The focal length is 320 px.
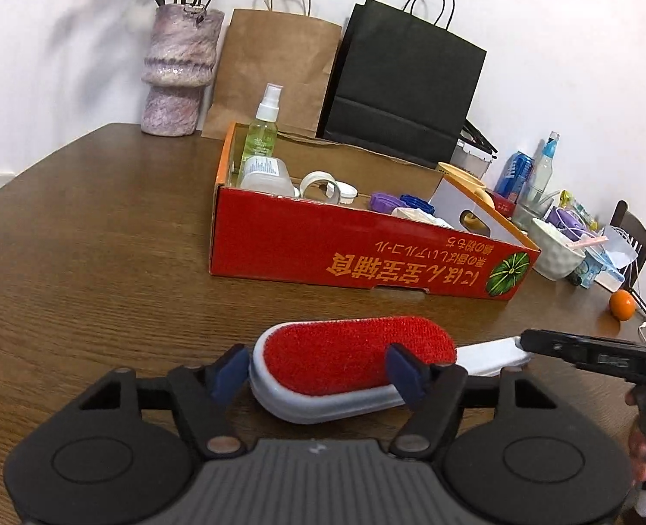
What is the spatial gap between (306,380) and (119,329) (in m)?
0.118

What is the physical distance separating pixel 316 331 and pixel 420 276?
0.476 feet

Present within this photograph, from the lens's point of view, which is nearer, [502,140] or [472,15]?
[472,15]

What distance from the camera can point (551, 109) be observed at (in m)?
0.633

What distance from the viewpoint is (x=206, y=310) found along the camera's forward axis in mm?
198

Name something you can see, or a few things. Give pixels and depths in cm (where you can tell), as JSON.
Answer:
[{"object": "wooden table", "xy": [105, 243], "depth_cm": 22.0}, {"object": "orange", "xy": [622, 305]}, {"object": "red cardboard box", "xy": [342, 259], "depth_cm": 24.1}, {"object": "brown paper bag", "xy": [269, 70], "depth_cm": 49.7}, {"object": "spray bottle", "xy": [260, 130], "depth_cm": 31.7}, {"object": "lint brush", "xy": [355, 350], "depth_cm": 15.1}]

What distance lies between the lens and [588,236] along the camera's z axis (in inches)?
19.97

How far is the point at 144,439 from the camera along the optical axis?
0.053 metres

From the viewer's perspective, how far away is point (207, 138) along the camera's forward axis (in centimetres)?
53.2

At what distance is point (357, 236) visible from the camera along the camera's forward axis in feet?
0.755

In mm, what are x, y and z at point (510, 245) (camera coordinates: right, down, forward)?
(181, -17, 274)

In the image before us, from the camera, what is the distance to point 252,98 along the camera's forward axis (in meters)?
0.518

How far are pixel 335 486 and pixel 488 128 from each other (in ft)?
2.704

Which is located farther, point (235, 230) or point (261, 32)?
point (261, 32)

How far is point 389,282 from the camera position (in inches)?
10.51

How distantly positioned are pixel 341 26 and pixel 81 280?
0.564 metres

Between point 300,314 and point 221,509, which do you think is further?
point 300,314

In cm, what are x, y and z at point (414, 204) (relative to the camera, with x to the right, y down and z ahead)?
(13.2, -8.4, 44.8)
